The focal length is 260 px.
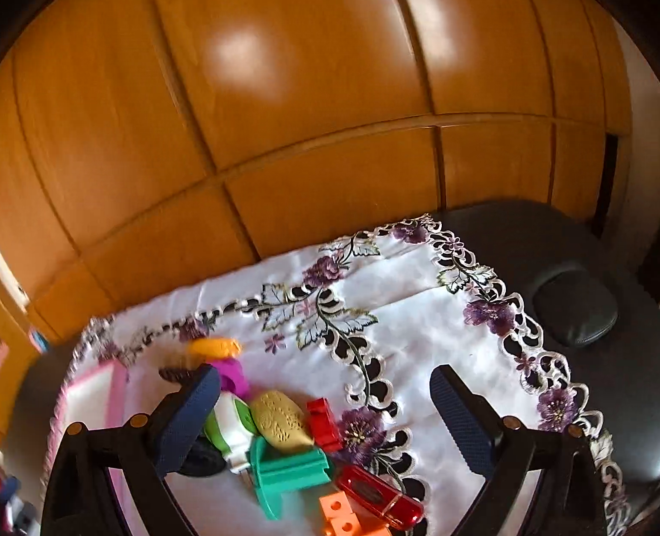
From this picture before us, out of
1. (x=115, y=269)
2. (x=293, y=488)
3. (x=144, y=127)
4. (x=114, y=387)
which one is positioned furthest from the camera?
(x=115, y=269)

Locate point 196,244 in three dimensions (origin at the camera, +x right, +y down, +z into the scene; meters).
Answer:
(-0.252, -0.049, 0.453)

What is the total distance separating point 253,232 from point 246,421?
344 millimetres

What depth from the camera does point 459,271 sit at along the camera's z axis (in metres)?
0.314

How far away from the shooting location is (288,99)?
346 mm

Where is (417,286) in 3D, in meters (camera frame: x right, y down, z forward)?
(0.108, 0.022, 0.314)

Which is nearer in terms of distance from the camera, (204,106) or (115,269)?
(204,106)

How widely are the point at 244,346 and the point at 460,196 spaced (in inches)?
19.12

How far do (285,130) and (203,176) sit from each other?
0.155 metres

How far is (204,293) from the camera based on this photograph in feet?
1.356

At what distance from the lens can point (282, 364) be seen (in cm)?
27.2

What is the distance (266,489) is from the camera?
5.48 inches

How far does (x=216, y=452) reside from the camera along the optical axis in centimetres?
17.0

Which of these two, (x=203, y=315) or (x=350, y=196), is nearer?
(x=203, y=315)

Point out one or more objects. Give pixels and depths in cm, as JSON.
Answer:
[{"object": "red block", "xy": [323, 420], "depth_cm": 18.5}, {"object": "magenta cap", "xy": [233, 375], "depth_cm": 23.2}, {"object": "green-and-white bottle", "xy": [228, 422], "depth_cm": 17.9}]

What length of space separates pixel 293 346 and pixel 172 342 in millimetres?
201

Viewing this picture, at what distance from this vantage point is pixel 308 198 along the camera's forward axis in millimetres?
448

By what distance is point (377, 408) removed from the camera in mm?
209
